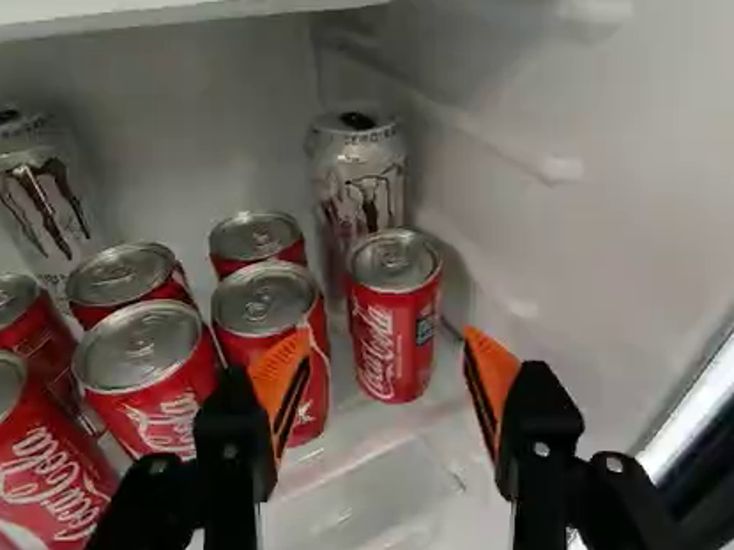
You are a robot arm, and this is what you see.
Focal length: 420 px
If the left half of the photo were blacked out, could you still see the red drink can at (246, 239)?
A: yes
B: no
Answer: B
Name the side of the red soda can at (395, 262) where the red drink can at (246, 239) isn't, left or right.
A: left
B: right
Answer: B
